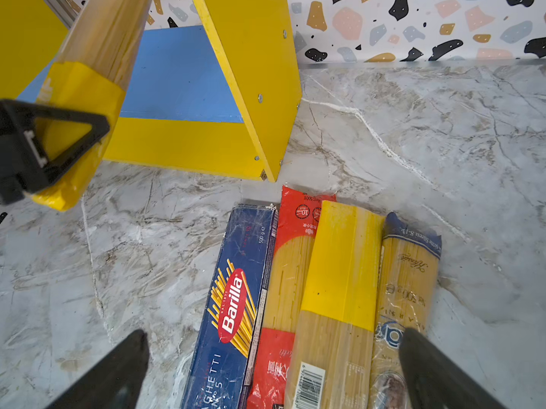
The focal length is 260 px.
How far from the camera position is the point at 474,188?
35.1 centimetres

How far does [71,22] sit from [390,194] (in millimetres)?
858

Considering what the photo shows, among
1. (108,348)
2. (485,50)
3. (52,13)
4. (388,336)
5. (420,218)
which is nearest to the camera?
(388,336)

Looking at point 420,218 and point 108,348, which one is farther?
point 108,348

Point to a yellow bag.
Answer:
(343,261)

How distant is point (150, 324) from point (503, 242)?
0.478m

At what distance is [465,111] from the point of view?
40.7 centimetres

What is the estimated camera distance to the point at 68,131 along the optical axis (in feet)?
0.790

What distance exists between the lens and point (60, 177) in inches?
8.93

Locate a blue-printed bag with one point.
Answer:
(408,275)

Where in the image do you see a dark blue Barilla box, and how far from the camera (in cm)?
(235,305), 33.1 cm

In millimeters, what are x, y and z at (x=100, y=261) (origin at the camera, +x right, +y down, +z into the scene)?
(-297, 92, 449)

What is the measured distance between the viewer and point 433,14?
0.436m

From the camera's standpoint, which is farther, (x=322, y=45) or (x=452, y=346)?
(x=322, y=45)

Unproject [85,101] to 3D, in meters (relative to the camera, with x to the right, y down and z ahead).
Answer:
(-0.181, -0.094, 0.246)

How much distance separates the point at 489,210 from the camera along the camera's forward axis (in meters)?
0.334

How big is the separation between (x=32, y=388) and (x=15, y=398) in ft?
0.089

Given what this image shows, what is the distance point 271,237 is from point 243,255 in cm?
4.4

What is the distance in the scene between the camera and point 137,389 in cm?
9.0

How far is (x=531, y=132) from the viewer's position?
0.367 m
